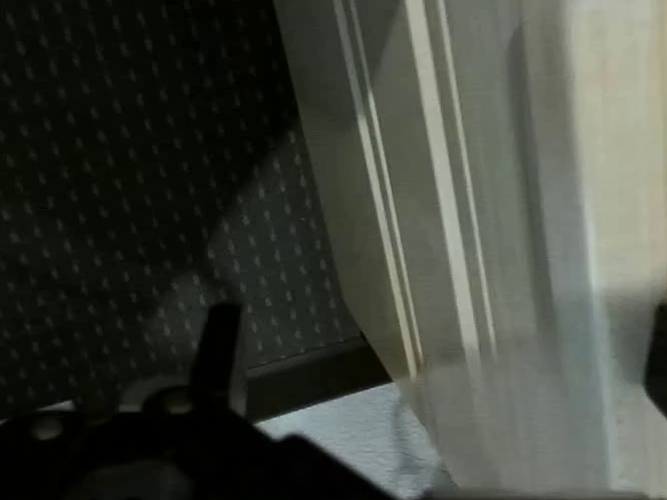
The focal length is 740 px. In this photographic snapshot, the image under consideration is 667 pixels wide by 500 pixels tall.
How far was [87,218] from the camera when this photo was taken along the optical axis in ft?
2.743

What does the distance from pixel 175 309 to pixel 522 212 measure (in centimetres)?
67.3

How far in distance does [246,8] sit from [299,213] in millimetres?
243

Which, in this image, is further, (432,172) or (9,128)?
(9,128)

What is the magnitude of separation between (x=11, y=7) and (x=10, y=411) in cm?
47.4

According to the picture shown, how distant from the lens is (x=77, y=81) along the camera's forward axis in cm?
78.6

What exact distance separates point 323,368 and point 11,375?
37.6 centimetres

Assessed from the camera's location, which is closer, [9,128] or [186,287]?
[9,128]

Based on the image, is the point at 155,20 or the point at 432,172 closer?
the point at 432,172

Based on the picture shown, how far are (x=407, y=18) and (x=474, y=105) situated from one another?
0.077 m

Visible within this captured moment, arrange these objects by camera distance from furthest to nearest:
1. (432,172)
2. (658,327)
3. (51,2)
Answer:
(51,2), (432,172), (658,327)

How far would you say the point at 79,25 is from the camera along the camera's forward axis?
2.520 ft

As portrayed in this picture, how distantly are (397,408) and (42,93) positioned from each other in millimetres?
518

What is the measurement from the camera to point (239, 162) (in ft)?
2.802

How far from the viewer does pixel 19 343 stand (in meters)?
0.868

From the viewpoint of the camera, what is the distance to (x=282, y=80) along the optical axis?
0.834 meters

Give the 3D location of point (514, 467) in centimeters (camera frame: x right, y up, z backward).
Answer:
(9.2, -11.1, -37.9)

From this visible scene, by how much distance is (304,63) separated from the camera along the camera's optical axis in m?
0.673

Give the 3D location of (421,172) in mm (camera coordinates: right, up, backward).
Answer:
(48, 42, -402)

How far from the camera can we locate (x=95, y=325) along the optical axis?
88.1cm

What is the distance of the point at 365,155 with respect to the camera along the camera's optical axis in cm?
52.3

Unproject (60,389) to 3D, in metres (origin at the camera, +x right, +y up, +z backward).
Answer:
(-0.335, -0.171, -0.899)

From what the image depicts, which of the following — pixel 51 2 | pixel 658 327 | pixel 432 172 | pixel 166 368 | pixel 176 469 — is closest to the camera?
pixel 176 469
